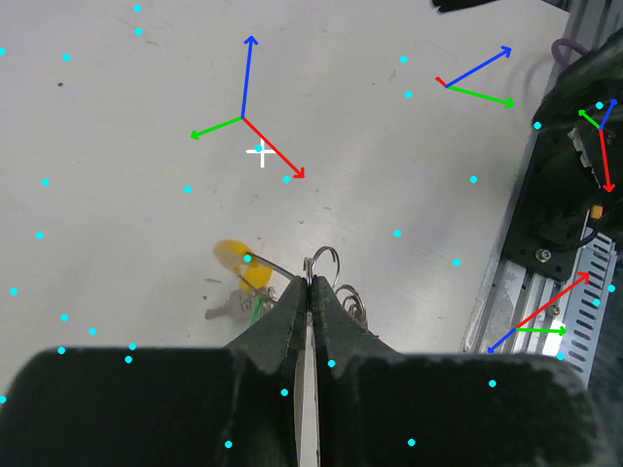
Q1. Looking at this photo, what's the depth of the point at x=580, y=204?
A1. Approximately 366mm

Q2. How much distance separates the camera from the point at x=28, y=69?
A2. Approximately 380mm

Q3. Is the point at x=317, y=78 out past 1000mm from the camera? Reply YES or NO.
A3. NO

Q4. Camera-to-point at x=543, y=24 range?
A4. Approximately 465mm

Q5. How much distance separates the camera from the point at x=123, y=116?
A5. Approximately 377mm

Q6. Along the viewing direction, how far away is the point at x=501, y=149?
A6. Approximately 413mm

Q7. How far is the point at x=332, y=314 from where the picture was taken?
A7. Approximately 102mm

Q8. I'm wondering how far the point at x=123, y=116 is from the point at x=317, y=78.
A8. Approximately 204mm

